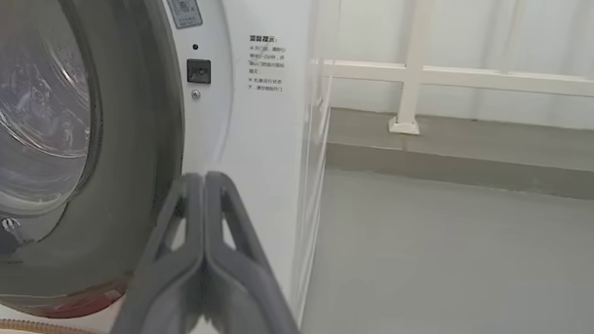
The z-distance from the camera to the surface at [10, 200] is 49 centimetres.
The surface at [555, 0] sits 131 centimetres from the camera.
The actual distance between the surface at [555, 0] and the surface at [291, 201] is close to 116 centimetres.
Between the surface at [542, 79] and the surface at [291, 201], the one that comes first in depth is the surface at [291, 201].
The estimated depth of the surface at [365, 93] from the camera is 146 centimetres.
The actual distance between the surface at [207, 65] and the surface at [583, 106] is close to 132 centimetres.
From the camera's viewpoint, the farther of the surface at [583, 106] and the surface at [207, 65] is the surface at [583, 106].
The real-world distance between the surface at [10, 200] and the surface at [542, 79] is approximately 125 centimetres.
